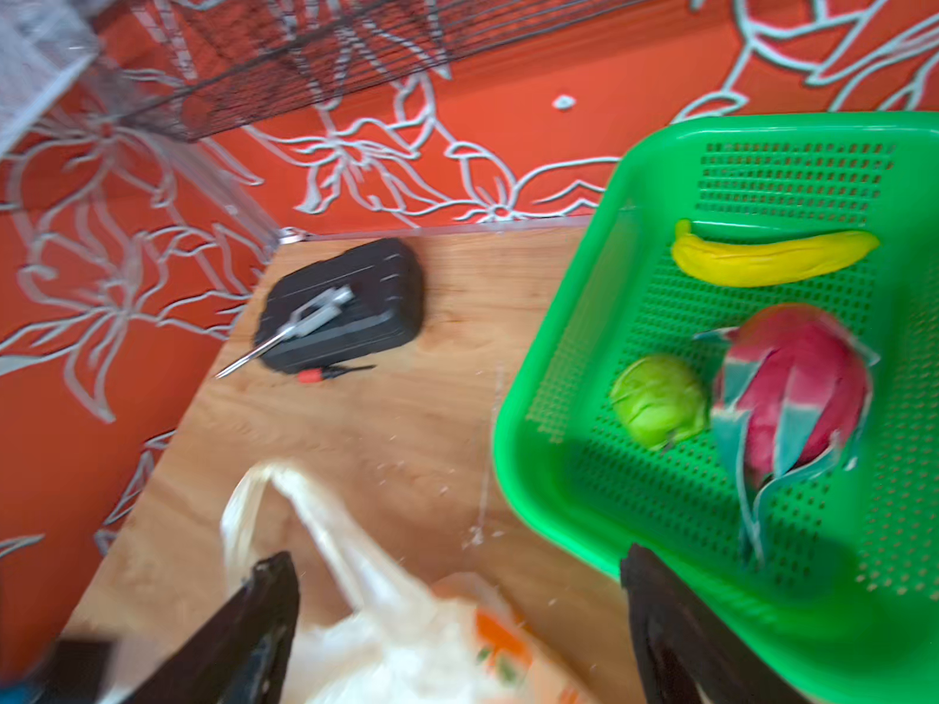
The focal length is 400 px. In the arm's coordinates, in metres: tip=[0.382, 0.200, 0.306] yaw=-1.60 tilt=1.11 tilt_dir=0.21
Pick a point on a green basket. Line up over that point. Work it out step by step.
Green basket: pixel (874, 608)
Going straight down, the gripper lands at: (615, 608)
Error right in the image ≈ 0.145 m
Error up in the image ≈ -0.004 m
Image right, in the arm's axes = (cos(yaw), sin(yaw)) = (cos(-1.60), sin(-1.60)) = (-0.029, -1.000)
Image up, in the arm's axes = (-sin(yaw), cos(yaw)) = (1.000, -0.029)
Move = error right · image right + error up · image up = 0.145 · (-0.029, -1.000) + (-0.004) · (1.000, -0.029) = (-0.008, -0.145) m
Goal = tip + move = (0.382, 0.200) + (-0.008, -0.145) = (0.374, 0.055) m
Length of the move = √((-0.008)² + (-0.145)²) = 0.145 m
Lined up already (within 0.02 m)? 0.145 ≥ 0.02, so no
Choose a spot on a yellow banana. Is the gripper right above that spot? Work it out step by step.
Yellow banana: pixel (725, 264)
Going straight down, the gripper lands at: (615, 608)
Error right in the image ≈ 0.155 m
Error up in the image ≈ 0.249 m
Image right, in the arm's axes = (cos(yaw), sin(yaw)) = (cos(-1.60), sin(-1.60)) = (-0.029, -1.000)
Image up, in the arm's axes = (-sin(yaw), cos(yaw)) = (1.000, -0.029)
Move = error right · image right + error up · image up = 0.155 · (-0.029, -1.000) + 0.249 · (1.000, -0.029) = (0.245, -0.162) m
Goal = tip + move = (0.382, 0.200) + (0.245, -0.162) = (0.627, 0.038) m
Length of the move = √(0.245² + (-0.162)²) = 0.294 m
Lined up (within 0.02 m)? 0.294 ≥ 0.02, so no
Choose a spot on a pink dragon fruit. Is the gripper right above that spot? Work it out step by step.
Pink dragon fruit: pixel (792, 392)
Going straight down, the gripper lands at: (615, 608)
Error right in the image ≈ 0.144 m
Error up in the image ≈ 0.106 m
Image right, in the arm's axes = (cos(yaw), sin(yaw)) = (cos(-1.60), sin(-1.60)) = (-0.029, -1.000)
Image up, in the arm's axes = (-sin(yaw), cos(yaw)) = (1.000, -0.029)
Move = error right · image right + error up · image up = 0.144 · (-0.029, -1.000) + 0.106 · (1.000, -0.029) = (0.102, -0.147) m
Goal = tip + move = (0.382, 0.200) + (0.102, -0.147) = (0.484, 0.053) m
Length of the move = √(0.102² + (-0.147)²) = 0.179 m
Lined up (within 0.02 m)? 0.179 ≥ 0.02, so no
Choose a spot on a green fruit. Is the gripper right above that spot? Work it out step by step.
Green fruit: pixel (658, 396)
Going straight down, the gripper lands at: (615, 608)
Error right in the image ≈ 0.068 m
Error up in the image ≈ 0.128 m
Image right, in the arm's axes = (cos(yaw), sin(yaw)) = (cos(-1.60), sin(-1.60)) = (-0.029, -1.000)
Image up, in the arm's axes = (-sin(yaw), cos(yaw)) = (1.000, -0.029)
Move = error right · image right + error up · image up = 0.068 · (-0.029, -1.000) + 0.128 · (1.000, -0.029) = (0.126, -0.072) m
Goal = tip + move = (0.382, 0.200) + (0.126, -0.072) = (0.508, 0.128) m
Length of the move = √(0.126² + (-0.072)²) = 0.145 m
Lined up (within 0.02 m)? 0.145 ≥ 0.02, so no
